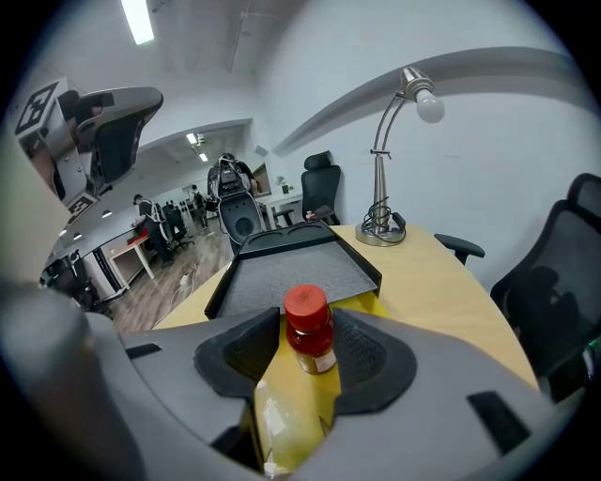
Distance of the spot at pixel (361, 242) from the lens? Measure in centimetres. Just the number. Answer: 38.6
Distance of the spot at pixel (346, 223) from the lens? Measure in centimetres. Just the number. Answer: 142.2
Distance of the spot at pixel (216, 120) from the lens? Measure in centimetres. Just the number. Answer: 166.6
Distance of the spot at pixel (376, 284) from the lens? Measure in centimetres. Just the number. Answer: 15.0
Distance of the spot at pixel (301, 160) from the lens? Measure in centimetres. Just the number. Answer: 173.5
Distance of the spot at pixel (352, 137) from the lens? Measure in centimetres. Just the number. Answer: 97.6
